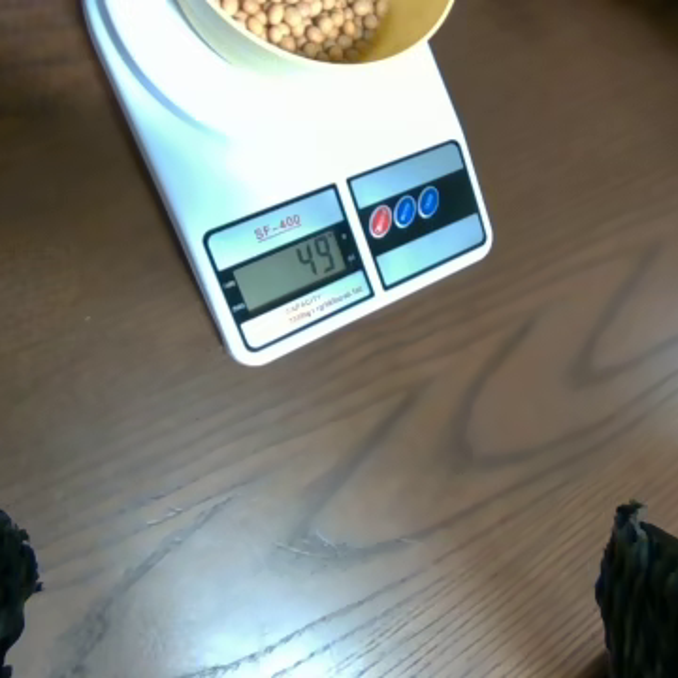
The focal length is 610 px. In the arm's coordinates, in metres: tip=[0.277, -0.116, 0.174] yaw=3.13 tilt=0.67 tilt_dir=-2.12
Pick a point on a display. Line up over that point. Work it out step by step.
Display: at (306, 262)
Going straight down, the gripper lands at: (159, 456)
Offset right in the image ≈ 0.058 m
Offset up in the image ≈ 0.087 m
Image right, in the arm's axes = (cos(yaw), sin(yaw)) = (cos(3.13), sin(3.13)) = (-1.000, 0.012)
Image up, in the arm's axes = (-sin(yaw), cos(yaw)) = (-0.012, -1.000)
Move = offset right × image right + offset up × image up = 0.058 × (-1.000, 0.012) + 0.087 × (-0.012, -1.000) = (-0.059, -0.086) m
New position = tip + move = (0.277, -0.116) + (-0.059, -0.086) = (0.218, -0.202) m
Distance to move = √((-0.059)² + (-0.086)²) = 0.104 m
Lined up to begin with (within 0.02 m)? 0.104 ≥ 0.02, so no
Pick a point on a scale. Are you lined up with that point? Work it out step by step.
Scale: at (313, 176)
Going straight down, the gripper lands at: (159, 456)
Offset right in the image ≈ 0.060 m
Offset up in the image ≈ 0.126 m
Image right, in the arm's axes = (cos(yaw), sin(yaw)) = (cos(3.13), sin(3.13)) = (-1.000, 0.012)
Image up, in the arm's axes = (-sin(yaw), cos(yaw)) = (-0.012, -1.000)
Move = offset right × image right + offset up × image up = 0.060 × (-1.000, 0.012) + 0.126 × (-0.012, -1.000) = (-0.062, -0.125) m
New position = tip + move = (0.277, -0.116) + (-0.062, -0.125) = (0.215, -0.241) m
Distance to move = √((-0.062)² + (-0.125)²) = 0.140 m
Lined up (within 0.02 m)? 0.140 ≥ 0.02, so no
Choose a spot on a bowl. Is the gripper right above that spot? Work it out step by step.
Bowl: at (272, 59)
Going straight down, the gripper lands at: (159, 456)
Offset right in the image ≈ 0.023 m
Offset up in the image ≈ 0.144 m
Image right, in the arm's axes = (cos(yaw), sin(yaw)) = (cos(3.13), sin(3.13)) = (-1.000, 0.012)
Image up, in the arm's axes = (-sin(yaw), cos(yaw)) = (-0.012, -1.000)
Move = offset right × image right + offset up × image up = 0.023 × (-1.000, 0.012) + 0.144 × (-0.012, -1.000) = (-0.025, -0.144) m
New position = tip + move = (0.277, -0.116) + (-0.025, -0.144) = (0.252, -0.260) m
Distance to move = √((-0.025)² + (-0.144)²) = 0.146 m
Lined up (within 0.02 m)? 0.146 ≥ 0.02, so no
